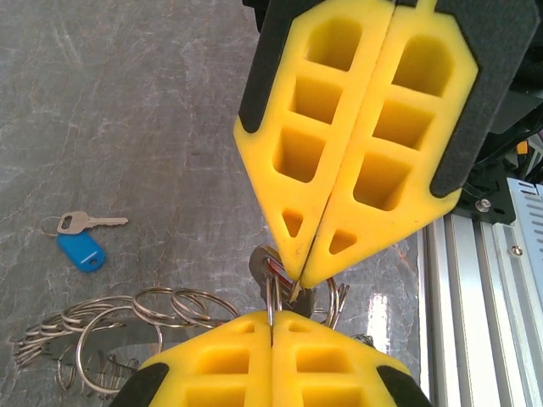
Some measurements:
Sideways direction for the blue tag to reach alignment with the gripper, in image terms: right.
Increasing the gripper's distance from the key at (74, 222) requires a lateral move to the right.
